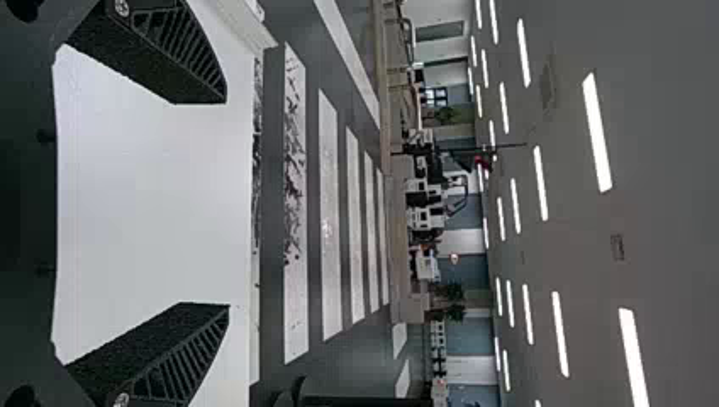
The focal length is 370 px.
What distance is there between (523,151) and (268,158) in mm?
6307

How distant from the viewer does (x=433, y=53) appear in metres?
13.098

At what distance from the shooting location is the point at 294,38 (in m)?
2.915

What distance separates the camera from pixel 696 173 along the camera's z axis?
244.5 centimetres

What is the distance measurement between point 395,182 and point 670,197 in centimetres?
524.8

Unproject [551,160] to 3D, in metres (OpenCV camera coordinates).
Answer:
(2.798, -0.625, 5.499)

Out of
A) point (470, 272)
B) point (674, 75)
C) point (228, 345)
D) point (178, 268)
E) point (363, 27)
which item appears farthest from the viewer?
point (470, 272)

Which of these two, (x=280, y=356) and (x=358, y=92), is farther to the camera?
(x=358, y=92)

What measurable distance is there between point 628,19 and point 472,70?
35.153 feet

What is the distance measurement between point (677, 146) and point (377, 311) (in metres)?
3.941

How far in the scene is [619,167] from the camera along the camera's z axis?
11.345ft

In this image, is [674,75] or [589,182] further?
[589,182]

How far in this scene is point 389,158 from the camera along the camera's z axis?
6775 mm

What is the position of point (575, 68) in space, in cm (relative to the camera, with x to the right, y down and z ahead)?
(251.2, -159.3, 436.4)

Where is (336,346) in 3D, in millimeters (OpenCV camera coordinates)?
(-263, 1332, 3377)

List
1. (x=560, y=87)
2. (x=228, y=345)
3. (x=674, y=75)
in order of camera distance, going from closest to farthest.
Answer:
(x=228, y=345)
(x=674, y=75)
(x=560, y=87)

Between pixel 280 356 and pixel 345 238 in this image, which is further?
pixel 345 238

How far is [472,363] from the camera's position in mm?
13191

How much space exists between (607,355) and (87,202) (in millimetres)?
4933

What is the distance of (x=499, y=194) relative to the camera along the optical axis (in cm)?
1048.9

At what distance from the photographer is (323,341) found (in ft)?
9.906

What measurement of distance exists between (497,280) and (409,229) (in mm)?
4523

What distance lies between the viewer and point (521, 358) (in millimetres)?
8944
